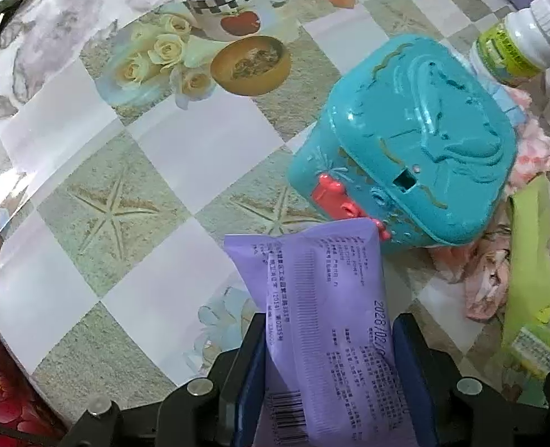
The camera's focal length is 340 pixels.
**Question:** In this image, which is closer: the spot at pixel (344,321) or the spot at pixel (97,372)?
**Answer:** the spot at pixel (344,321)

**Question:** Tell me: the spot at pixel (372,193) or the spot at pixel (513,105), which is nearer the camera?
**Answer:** the spot at pixel (372,193)

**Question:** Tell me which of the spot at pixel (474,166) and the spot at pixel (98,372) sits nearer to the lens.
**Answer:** the spot at pixel (474,166)

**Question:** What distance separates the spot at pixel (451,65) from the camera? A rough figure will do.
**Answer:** 0.13 m

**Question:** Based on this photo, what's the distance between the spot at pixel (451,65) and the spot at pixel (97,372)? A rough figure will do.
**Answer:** 0.23 m

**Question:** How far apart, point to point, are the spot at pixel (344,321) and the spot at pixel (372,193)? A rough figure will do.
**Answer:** 0.05 m

